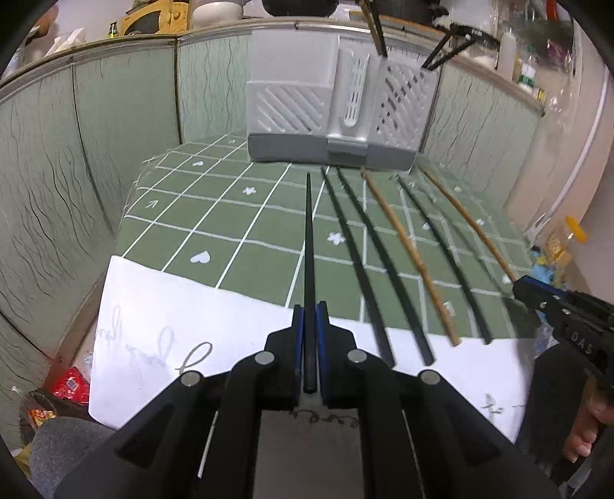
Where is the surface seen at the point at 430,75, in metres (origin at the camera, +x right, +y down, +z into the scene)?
(0.156, -0.228, 0.203)

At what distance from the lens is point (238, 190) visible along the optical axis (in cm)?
23.6

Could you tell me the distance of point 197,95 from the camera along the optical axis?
64.2cm

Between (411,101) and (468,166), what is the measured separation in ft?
1.940

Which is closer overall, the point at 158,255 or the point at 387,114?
the point at 158,255

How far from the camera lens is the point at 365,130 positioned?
0.273 meters

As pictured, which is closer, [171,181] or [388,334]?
[388,334]

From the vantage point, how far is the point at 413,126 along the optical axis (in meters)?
0.261

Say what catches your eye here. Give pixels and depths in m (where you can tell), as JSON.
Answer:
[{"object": "light wooden chopstick", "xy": [418, 261], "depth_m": 0.183}, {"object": "grey utensil holder", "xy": [329, 111], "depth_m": 0.253}, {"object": "brown chopstick", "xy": [474, 226]}, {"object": "white grid", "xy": [215, 214], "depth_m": 0.204}, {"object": "black chopstick", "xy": [309, 245], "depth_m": 0.180}]

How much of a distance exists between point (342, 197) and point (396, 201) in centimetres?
6.6

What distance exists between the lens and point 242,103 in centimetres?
65.9

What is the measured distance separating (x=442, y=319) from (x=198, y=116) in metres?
0.943

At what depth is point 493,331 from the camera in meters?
0.140

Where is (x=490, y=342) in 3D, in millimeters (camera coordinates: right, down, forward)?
(143, 68, 134)

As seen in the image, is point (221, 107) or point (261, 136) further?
point (221, 107)

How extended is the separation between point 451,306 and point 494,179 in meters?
0.806

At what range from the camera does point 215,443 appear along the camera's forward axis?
0.041m

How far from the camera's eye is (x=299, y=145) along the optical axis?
0.906 feet
